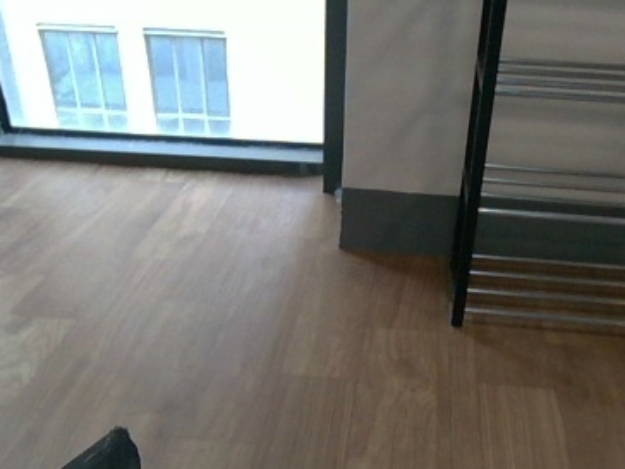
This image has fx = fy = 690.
Input: What depth does the camera see point column 2, row 346 at? A rough figure will do. Tell me briefly.
Output: The depth is 97 centimeters.
Input: What depth does the camera see point column 593, row 356 at? A rough figure will do. Tell me briefly.
Output: The depth is 91 centimeters.
Input: What depth does the camera see point column 261, row 442 at? A rough figure will do. Tell me briefly.
Output: The depth is 78 centimeters.
Input: What depth does the camera see point column 371, row 33 at? A rough figure will do. Tell me briefly.
Output: The depth is 108 centimeters.
